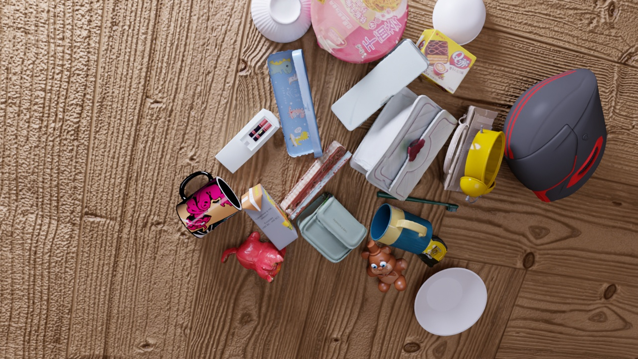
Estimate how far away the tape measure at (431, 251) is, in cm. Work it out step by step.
Opposite edges: (442, 240), (425, 263)
Real size ≈ 6.6 cm
Size in pixels = sqrt((442 - 425)^2 + (263 - 240)^2) = 29 px
Focal length ≈ 460 px
Distance from the camera = focal length * real size / size in pixels = 460 * 6.6 / 29 = 104.7 cm
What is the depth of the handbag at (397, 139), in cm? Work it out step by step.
Opposite edges: (431, 99), (373, 184)
Real size ≈ 20.7 cm
Size in pixels = sqrt((431 - 373)^2 + (184 - 99)^2) = 103 px
Distance from the camera = focal length * real size / size in pixels = 460 * 20.7 / 103 = 92.4 cm
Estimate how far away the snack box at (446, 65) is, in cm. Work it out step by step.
Opposite edges: (415, 43), (465, 76)
Real size ≈ 11.6 cm
Size in pixels = sqrt((465 - 415)^2 + (76 - 43)^2) = 60 px
Distance from the camera = focal length * real size / size in pixels = 460 * 11.6 / 60 = 88.9 cm
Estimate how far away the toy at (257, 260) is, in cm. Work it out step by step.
Opposite edges: (225, 250), (278, 272)
Real size ≈ 11.8 cm
Size in pixels = sqrt((278 - 225)^2 + (272 - 250)^2) = 57 px
Distance from the camera = focal length * real size / size in pixels = 460 * 11.8 / 57 = 95.2 cm
